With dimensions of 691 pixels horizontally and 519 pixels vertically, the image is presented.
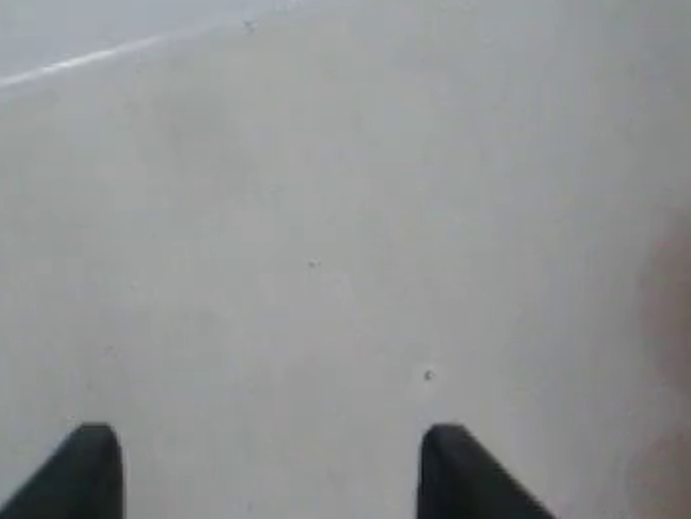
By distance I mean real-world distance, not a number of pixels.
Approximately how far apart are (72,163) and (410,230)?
0.09 meters

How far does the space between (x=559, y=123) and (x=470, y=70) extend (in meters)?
0.03

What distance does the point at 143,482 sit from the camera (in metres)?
0.23

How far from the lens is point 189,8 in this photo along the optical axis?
0.829ft

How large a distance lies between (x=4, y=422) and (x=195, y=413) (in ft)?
0.15

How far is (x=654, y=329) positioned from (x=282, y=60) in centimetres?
11.9

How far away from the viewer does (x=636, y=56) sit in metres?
0.27

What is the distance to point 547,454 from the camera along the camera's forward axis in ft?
0.81

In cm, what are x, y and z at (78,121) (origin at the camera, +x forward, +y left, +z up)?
(24.5, 6.8, 3.5)

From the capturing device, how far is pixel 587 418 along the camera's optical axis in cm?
25.1

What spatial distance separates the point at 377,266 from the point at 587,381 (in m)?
0.06

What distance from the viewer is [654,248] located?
261 mm

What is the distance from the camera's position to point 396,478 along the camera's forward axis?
0.24 metres

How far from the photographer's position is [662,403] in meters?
0.26

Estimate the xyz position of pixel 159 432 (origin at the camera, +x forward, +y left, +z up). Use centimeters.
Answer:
(23.5, 4.5, -4.2)

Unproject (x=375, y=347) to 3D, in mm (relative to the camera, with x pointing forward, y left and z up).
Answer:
(247, -7, -22)

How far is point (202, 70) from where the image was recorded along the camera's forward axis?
251 mm

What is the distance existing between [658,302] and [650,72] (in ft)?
0.20
